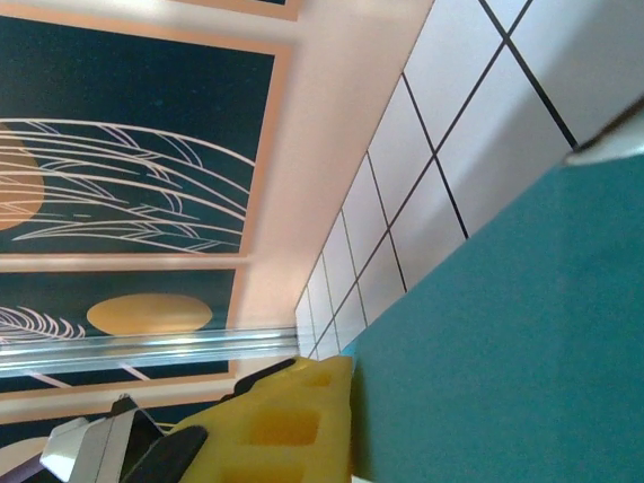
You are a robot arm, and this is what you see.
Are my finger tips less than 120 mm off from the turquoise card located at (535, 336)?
yep
